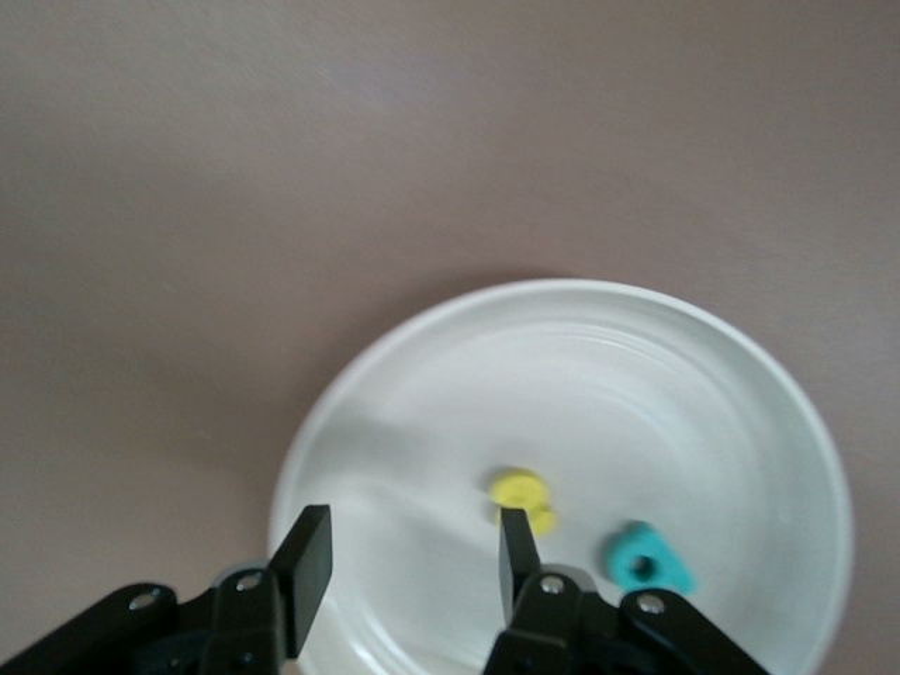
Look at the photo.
* **the plate at (651,415) approach depth from the gripper tips (inches):** 1.5
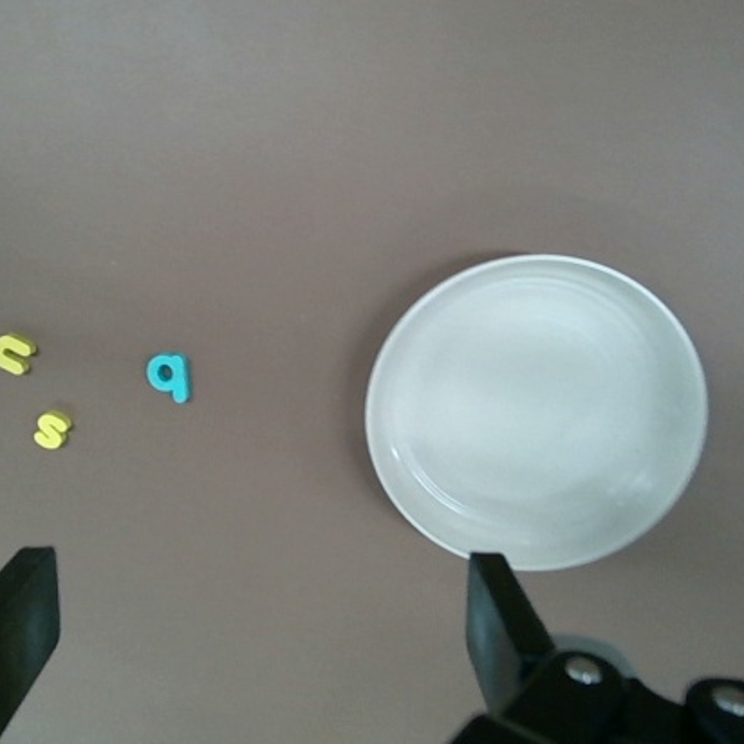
* **the plate at (537,392) approach depth from the gripper tips (inches):** 10.5
